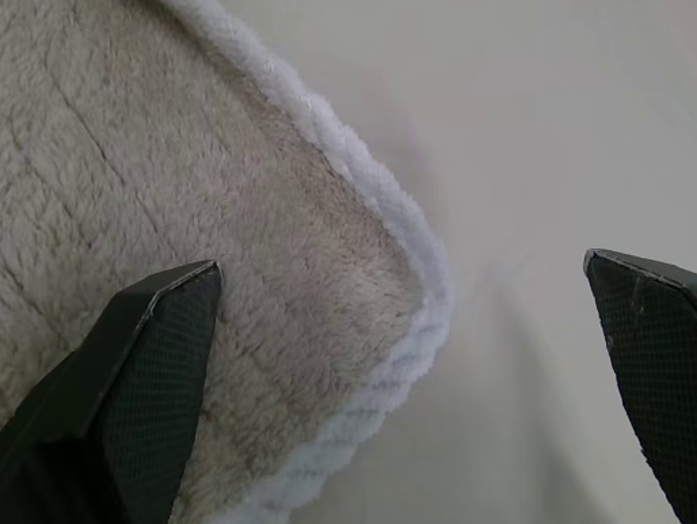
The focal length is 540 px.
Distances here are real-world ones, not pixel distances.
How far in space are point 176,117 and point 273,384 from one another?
53 mm

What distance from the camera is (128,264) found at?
91 mm

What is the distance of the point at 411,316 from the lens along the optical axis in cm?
11.6

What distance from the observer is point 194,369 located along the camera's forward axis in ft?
0.27

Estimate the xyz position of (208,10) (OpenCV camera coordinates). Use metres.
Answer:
(-0.029, -0.052, 0.110)

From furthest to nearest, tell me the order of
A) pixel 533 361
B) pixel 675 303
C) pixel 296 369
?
pixel 533 361
pixel 296 369
pixel 675 303

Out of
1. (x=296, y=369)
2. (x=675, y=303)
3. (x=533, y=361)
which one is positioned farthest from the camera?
(x=533, y=361)

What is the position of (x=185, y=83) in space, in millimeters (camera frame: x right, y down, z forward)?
(-32, -35, 104)

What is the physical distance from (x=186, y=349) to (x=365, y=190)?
5.6 cm

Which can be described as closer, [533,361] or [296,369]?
[296,369]

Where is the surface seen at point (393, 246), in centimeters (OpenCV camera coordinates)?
(1.0, -0.4, 11.9)

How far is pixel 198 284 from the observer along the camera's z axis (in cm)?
8.3

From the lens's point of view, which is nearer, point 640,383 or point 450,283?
point 640,383

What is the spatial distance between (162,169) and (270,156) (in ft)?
0.07

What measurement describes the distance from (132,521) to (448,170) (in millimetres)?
108

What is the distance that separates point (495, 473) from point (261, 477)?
0.06 meters

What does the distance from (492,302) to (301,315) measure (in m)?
0.05

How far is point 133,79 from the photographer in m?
0.10

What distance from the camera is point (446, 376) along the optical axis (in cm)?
11.7

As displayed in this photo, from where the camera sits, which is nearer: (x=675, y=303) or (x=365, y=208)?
(x=675, y=303)

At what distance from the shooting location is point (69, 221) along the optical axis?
3.42 inches

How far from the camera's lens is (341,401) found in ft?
0.33

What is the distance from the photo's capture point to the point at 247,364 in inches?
3.74
